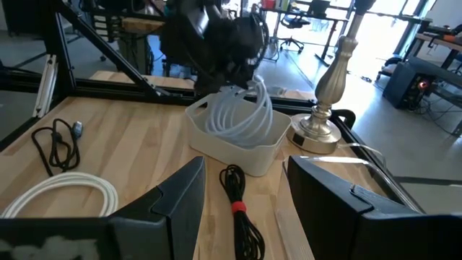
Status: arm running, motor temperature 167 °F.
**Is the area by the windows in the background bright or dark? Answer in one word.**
Bright

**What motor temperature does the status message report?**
The status message reports a motor temperature of 167 °F.

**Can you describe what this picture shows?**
A gripper's two dark fingers reach over a wooden tabletop holding black and white cables, a pale container with a coiled white cable, and a lamp-like stand, with a workspace behind.

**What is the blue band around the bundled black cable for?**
The band is red, not blue.

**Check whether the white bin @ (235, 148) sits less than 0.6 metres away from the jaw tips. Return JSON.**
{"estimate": true}

